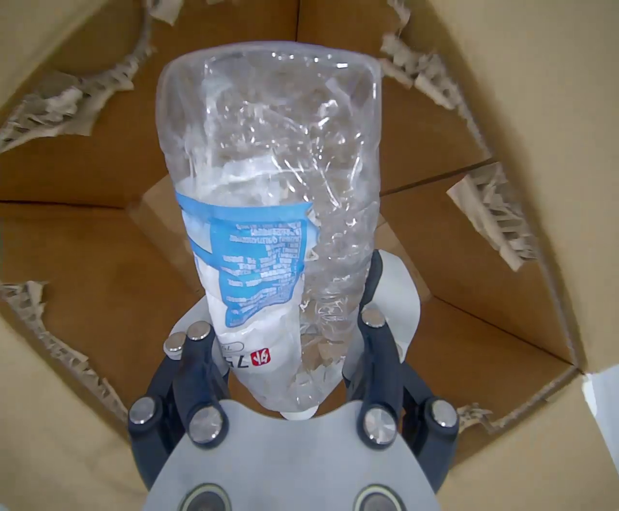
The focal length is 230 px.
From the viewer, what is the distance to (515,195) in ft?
0.348

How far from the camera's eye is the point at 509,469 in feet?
0.446

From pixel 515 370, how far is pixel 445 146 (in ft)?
0.541

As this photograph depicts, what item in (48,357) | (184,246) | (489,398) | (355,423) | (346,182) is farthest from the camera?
(184,246)

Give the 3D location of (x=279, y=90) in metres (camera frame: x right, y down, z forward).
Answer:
(-0.008, -0.052, 0.072)

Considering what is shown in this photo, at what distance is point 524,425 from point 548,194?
14.2cm

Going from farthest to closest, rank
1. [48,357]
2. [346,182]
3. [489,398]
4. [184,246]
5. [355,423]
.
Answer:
[184,246], [489,398], [48,357], [346,182], [355,423]

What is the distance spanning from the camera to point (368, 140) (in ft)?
0.278

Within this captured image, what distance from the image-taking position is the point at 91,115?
0.113 m

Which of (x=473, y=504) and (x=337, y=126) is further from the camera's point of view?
(x=473, y=504)

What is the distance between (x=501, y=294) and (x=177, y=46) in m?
0.255

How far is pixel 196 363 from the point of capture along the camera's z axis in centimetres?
7.8

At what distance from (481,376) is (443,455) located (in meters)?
0.152

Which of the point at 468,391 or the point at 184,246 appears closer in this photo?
the point at 468,391

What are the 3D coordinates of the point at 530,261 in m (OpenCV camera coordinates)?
(0.120, 0.003, 0.118)

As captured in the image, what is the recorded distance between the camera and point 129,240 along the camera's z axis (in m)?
0.224

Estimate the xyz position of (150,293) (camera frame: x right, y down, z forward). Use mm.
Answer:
(-135, 33, 204)

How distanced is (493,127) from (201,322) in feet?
0.501

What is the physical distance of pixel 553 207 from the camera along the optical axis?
4.12 inches

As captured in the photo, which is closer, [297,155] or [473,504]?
[297,155]

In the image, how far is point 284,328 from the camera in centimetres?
9.7

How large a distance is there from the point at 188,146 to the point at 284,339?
0.265ft

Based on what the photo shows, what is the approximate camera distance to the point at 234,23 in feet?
0.395
